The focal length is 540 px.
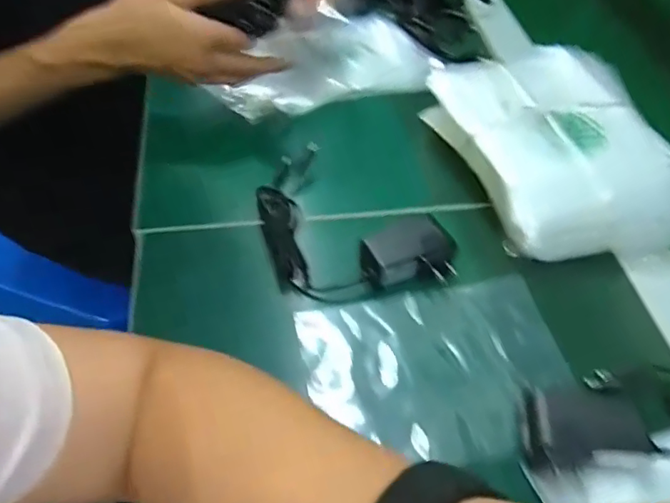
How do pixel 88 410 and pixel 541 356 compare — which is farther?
pixel 541 356

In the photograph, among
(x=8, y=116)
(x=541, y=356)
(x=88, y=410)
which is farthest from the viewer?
(x=8, y=116)

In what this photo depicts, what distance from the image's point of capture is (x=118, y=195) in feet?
2.051

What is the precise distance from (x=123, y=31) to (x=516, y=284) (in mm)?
388

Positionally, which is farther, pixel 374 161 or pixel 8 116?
pixel 374 161

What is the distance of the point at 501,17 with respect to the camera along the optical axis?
2.338 ft

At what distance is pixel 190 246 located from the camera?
1.506 ft

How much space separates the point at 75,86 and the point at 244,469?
397 millimetres

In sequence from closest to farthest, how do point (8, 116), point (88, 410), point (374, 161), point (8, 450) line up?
point (8, 450) < point (88, 410) < point (8, 116) < point (374, 161)

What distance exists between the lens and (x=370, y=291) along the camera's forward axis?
42.4cm

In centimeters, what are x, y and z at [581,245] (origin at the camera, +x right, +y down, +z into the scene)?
(20.6, -0.5, 45.2)

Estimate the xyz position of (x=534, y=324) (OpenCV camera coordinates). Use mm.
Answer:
(153, 56, 414)

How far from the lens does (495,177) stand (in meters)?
0.463

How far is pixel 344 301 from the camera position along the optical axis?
1.398 feet

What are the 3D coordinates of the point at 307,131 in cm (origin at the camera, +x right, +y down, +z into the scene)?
(-2.8, -12.3, 54.6)

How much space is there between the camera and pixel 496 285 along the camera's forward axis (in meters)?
0.437

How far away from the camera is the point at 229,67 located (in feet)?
1.627

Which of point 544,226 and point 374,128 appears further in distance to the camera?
point 374,128

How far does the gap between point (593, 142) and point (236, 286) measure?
328 mm

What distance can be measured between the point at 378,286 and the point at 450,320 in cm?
6.1

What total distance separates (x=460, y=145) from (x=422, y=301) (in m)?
0.149

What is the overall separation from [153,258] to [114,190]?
0.673 feet

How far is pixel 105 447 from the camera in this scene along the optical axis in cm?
26.1
